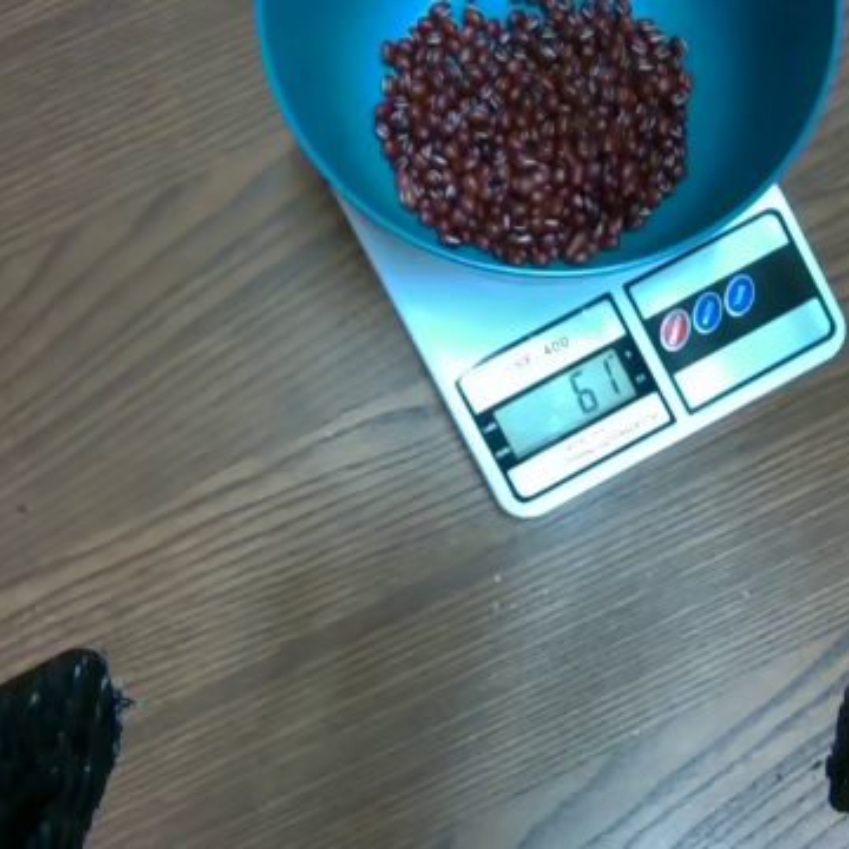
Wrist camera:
- gripper lateral delta to the scale @ (652, 376): right by 6.1 centimeters
- the beans @ (536, 119) L-R distance from jaws: right by 1.6 centimeters
- three-part end effector move to the blue bowl @ (769, 119): right by 8.8 centimeters, up by 5.3 centimeters and forward by 18.9 centimeters
